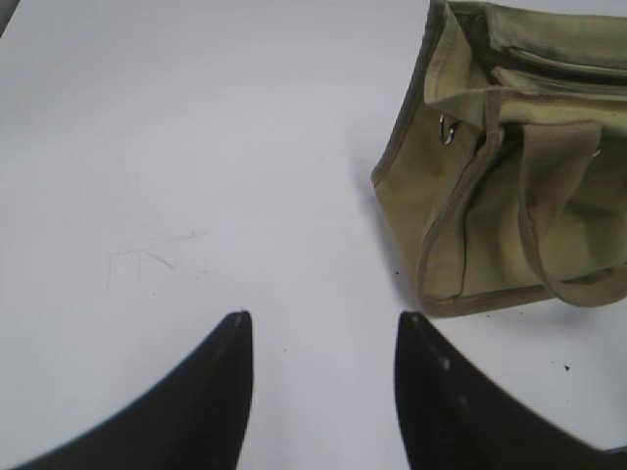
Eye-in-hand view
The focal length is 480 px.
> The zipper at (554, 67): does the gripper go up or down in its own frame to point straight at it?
It's up.
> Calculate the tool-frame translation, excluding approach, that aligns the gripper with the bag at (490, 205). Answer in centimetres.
Move 12.2 centimetres to the right and 3.9 centimetres down.
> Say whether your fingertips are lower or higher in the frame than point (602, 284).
The fingertips are lower in the frame.
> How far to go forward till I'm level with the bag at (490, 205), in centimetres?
Something like 22.7 centimetres.
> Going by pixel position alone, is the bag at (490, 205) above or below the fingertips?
In the photo, the bag at (490, 205) is above the fingertips.
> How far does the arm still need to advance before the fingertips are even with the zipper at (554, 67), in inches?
That'd be 8.7 inches.
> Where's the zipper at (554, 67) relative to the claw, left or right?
Right, that's it.
